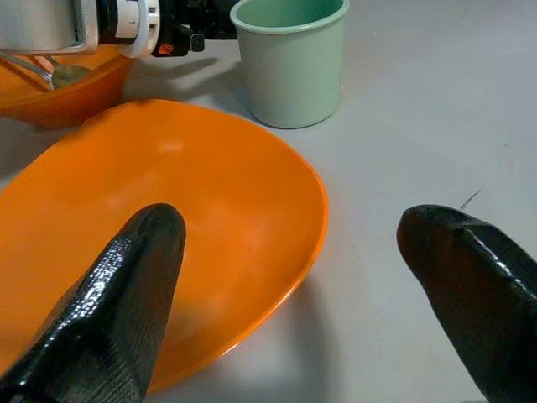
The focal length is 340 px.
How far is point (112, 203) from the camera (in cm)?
24.9
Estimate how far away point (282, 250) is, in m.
0.192
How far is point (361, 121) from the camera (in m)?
0.269
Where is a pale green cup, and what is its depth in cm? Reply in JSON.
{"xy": [289, 38], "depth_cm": 22.5}
